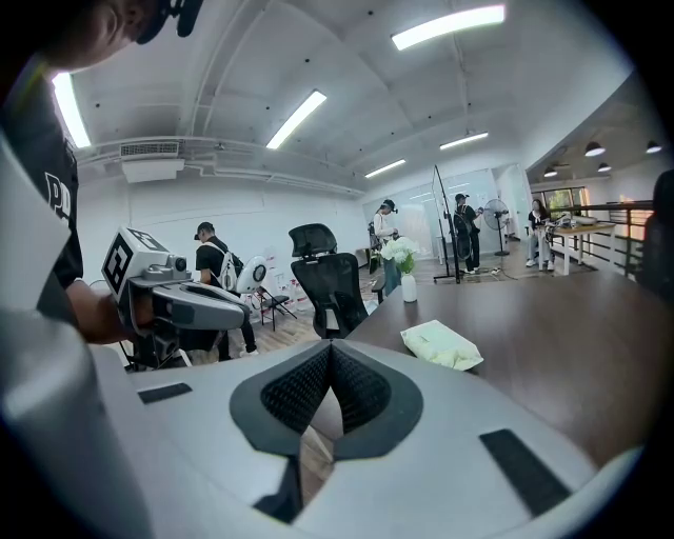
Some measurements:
How far off is the point at (439, 268) from whoever took this picture? Give it in feet. Number only. 11.3
Depth comparison between the point at (193, 190) and the point at (429, 303): which is farther? point at (193, 190)
Which of the point at (357, 194) and the point at (411, 190) is at the front, depth-wise? point at (411, 190)
Say the depth of the point at (347, 166). Give it in feet. Number only. 15.7
Give me the range from the camera to the point at (328, 178). Give it in feet. Number only. 14.3
What is the Euclidean distance between the point at (411, 190) and the point at (328, 178)? Give it in feet. Number only. 8.8
I'd like to know the distance between the point at (429, 303) and the point at (193, 190). Give it in feet. Number only. 12.8
